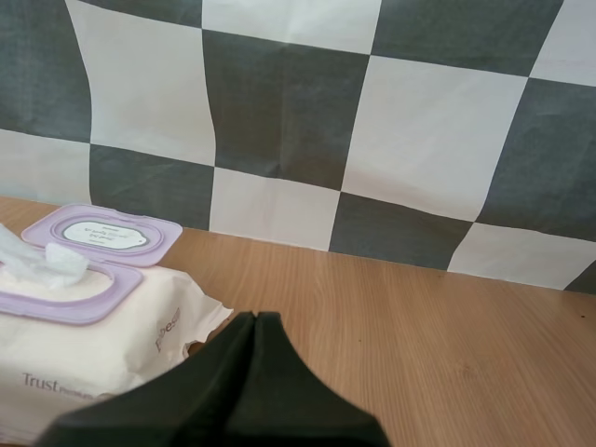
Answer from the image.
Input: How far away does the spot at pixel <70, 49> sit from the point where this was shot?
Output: About 15.3 inches.
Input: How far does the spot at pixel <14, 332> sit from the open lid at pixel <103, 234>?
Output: About 4.5 inches.
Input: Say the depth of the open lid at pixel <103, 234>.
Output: About 11.8 inches.
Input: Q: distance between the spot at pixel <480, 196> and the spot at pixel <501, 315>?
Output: About 5.3 inches.
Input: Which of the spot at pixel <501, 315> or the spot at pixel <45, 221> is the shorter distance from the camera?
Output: The spot at pixel <45, 221>.
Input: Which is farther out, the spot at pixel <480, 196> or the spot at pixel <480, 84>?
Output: The spot at pixel <480, 196>.
